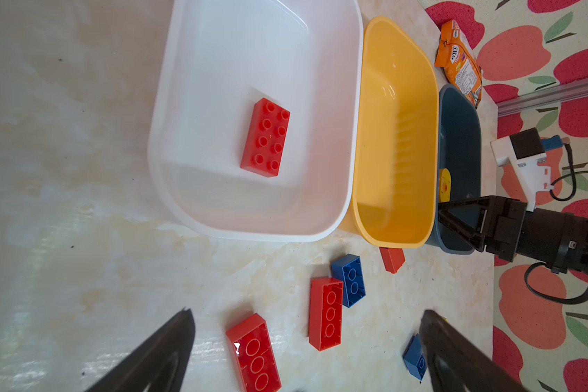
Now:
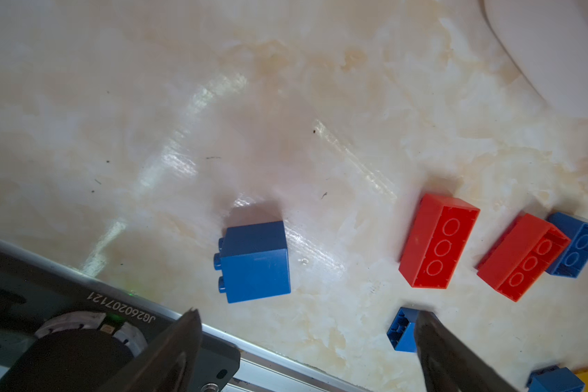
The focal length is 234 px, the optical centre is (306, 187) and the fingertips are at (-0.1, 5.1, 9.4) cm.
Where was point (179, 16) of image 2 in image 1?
out of view
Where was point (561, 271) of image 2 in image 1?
[352, 299]
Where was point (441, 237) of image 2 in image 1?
[250, 359]
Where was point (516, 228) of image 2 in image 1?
[312, 294]
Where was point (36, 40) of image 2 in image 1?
out of view
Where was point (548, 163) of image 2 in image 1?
[305, 242]
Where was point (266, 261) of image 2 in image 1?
out of view
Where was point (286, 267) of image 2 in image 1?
out of view
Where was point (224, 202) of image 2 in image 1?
out of view
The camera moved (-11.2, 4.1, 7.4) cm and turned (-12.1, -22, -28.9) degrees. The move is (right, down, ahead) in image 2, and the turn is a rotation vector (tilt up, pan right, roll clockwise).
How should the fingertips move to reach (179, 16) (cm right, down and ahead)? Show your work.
Match in image 1: out of view, so can't triangulate
Depth ≈ 11.8 cm
Right of the camera ≈ -6.4 cm
Down from the camera ≈ -8.1 cm
Offset = (right, down, depth) − fingertips = (-6.4, -8.1, 11.8) − (-0.1, 5.1, 9.4) = (-6.3, -13.2, 2.4) cm
Between the fingers? no
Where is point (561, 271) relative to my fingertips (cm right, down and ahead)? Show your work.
Match in image 1: (352, 299)
Lens distortion: small
With the camera's turn undone = (352, 299) rotated by (12.1, 22, 28.9) degrees = (392, 284)
Disparity in x = 392 − 561 = -169 px
Pixels from centre = 392 − 306 = 86 px
Depth = (focal length × move right − pixels from centre × move ahead) ÷ disparity = (234 × (-11.2) − 86 × 7.4) ÷ (-169) = (-2620.8 − 636.4) ÷ (-169) = -3257.2 ÷ (-169) = 19.3 cm
Right of the camera ≈ 21.1 cm
Down from the camera ≈ 6.5 cm
Offset = (right, down, depth) − fingertips = (21.1, 6.5, 19.3) − (-0.1, 5.1, 9.4) = (21.2, 1.4, 9.9) cm
Between the fingers? no
